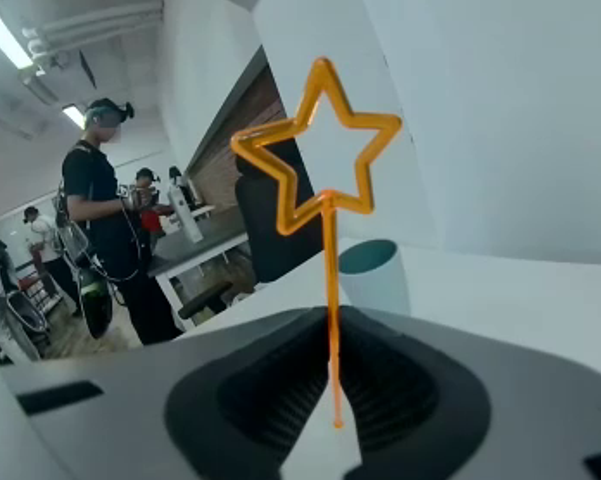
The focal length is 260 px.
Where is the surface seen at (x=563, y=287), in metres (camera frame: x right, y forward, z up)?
(0.316, 0.233, -0.077)

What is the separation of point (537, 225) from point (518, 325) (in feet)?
1.101

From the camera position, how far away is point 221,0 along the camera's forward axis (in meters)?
0.830

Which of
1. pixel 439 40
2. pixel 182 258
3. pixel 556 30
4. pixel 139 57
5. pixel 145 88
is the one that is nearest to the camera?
pixel 556 30

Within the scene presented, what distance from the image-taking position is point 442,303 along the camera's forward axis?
0.333 m

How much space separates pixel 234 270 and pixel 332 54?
9.460 feet

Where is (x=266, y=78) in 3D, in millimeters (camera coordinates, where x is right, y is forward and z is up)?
(-172, 1044, 725)

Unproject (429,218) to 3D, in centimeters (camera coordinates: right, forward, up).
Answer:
(23.1, 43.5, 3.3)

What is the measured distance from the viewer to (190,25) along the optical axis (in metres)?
1.267

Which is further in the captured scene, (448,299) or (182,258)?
(182,258)

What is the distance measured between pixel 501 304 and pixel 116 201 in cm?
155.7

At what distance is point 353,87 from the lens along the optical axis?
43.4 centimetres

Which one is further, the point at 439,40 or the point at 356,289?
the point at 439,40

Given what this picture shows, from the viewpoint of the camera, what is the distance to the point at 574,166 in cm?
30.8

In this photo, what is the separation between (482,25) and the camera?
0.307 meters

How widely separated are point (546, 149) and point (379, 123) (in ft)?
1.686

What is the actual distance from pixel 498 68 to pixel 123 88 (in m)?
4.916

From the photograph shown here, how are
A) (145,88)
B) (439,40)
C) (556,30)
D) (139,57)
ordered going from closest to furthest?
(556,30) → (439,40) → (139,57) → (145,88)

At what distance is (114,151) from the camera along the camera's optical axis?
4.071m

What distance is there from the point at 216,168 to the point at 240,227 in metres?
1.476

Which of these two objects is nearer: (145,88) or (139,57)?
(139,57)

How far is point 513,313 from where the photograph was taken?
0.829ft

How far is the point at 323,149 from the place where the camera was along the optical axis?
2.039 feet
